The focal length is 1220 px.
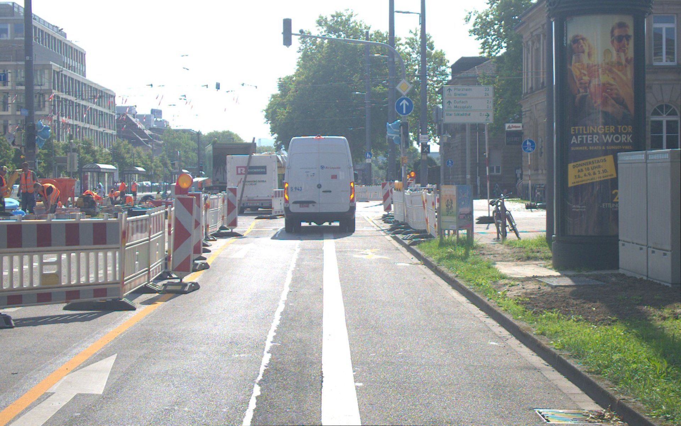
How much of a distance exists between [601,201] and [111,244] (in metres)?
8.27

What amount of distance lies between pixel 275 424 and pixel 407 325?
529 cm

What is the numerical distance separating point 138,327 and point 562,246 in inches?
488

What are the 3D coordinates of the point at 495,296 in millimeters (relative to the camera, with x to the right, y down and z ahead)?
(1903, 1059, 14722)

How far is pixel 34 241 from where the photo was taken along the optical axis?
13027mm

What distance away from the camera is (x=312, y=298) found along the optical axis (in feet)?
51.5

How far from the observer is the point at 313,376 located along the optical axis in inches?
374

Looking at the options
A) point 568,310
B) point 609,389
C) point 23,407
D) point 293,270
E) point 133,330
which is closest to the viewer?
point 23,407

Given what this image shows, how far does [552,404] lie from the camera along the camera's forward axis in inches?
338

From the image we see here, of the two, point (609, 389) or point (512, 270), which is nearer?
point (609, 389)

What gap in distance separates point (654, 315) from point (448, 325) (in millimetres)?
2115

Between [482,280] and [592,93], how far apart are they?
13.3 ft

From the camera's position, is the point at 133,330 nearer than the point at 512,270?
Yes

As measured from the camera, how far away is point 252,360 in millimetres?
10376

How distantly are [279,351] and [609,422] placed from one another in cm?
367

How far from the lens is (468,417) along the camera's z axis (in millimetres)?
7974

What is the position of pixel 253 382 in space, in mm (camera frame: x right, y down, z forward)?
(-653, 1325, 9341)

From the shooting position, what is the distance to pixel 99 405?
8.19 meters

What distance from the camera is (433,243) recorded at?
80.3 feet

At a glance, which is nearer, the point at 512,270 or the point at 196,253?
the point at 196,253

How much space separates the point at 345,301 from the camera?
49.7ft

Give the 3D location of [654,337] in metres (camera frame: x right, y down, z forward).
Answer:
(2.77, 1.12, 10.64)

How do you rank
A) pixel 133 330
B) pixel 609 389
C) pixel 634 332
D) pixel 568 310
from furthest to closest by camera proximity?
pixel 568 310, pixel 133 330, pixel 634 332, pixel 609 389
